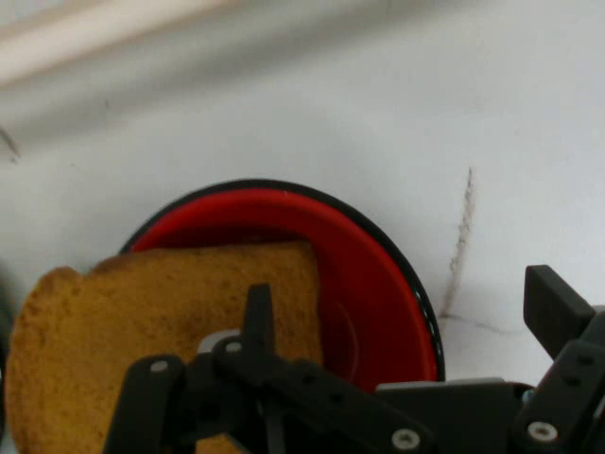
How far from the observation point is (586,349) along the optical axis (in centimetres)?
11.9

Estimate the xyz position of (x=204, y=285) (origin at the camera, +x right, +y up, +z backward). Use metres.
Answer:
(-0.044, -0.026, -0.253)

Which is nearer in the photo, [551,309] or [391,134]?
[551,309]

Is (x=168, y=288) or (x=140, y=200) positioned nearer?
(x=168, y=288)

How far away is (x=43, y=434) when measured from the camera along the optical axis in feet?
0.761

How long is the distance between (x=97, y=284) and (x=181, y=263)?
35mm

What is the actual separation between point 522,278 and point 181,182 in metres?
0.189

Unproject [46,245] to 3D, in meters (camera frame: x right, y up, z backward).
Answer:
(-0.151, -0.011, -0.339)

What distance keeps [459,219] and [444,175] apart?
24mm

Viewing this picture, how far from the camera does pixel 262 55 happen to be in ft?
1.038

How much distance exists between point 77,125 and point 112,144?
0.083 ft

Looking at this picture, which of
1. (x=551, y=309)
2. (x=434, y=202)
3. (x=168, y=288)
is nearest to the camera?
(x=551, y=309)

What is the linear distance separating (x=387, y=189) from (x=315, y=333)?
87 millimetres

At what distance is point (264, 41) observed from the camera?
0.316 meters

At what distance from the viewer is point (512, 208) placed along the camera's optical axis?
0.291m

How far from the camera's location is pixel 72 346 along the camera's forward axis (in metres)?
0.235

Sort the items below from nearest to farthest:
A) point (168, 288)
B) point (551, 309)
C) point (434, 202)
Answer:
point (551, 309)
point (168, 288)
point (434, 202)

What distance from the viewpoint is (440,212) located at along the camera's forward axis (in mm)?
298

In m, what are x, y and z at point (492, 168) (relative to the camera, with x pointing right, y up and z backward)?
(0.097, 0.029, -0.293)

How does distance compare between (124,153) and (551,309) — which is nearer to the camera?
(551,309)

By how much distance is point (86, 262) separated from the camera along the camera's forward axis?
0.334 m

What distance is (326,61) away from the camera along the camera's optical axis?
31.0cm

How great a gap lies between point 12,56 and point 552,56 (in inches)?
9.54
